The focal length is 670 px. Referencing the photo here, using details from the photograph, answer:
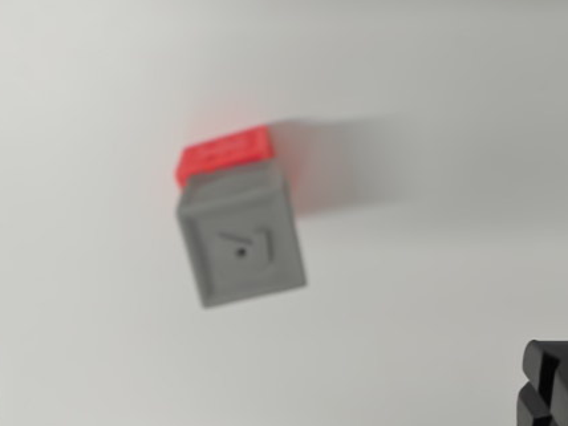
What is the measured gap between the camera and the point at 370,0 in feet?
1.276

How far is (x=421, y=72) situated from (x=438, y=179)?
0.070m

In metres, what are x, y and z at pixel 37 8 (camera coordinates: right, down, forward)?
(-0.143, -0.119, 0.383)

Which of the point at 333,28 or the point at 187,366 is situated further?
the point at 187,366

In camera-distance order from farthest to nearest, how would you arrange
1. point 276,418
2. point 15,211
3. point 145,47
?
1. point 276,418
2. point 15,211
3. point 145,47

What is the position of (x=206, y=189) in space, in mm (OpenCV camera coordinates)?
(-40, -12, 345)

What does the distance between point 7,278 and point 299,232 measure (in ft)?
0.632

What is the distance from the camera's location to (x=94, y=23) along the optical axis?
38.8 centimetres

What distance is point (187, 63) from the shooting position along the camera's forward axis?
39.7 centimetres

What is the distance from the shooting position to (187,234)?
32.6cm

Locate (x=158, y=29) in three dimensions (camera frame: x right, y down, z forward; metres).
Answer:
(-0.074, -0.108, 0.390)

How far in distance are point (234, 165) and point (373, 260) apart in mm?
129

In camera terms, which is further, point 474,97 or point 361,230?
point 361,230

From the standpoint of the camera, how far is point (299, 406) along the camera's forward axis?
48.0cm

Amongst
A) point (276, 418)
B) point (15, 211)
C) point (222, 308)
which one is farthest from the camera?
point (276, 418)

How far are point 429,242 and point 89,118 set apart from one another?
0.752ft

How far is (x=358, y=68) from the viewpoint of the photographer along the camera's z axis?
0.402m

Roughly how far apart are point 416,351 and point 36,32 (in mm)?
319

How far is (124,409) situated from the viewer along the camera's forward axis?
1.560 feet

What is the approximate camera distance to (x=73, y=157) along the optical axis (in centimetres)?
41.4

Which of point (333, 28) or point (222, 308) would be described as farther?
point (222, 308)

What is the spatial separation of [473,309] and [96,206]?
25.7 centimetres

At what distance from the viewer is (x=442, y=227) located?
0.438 meters
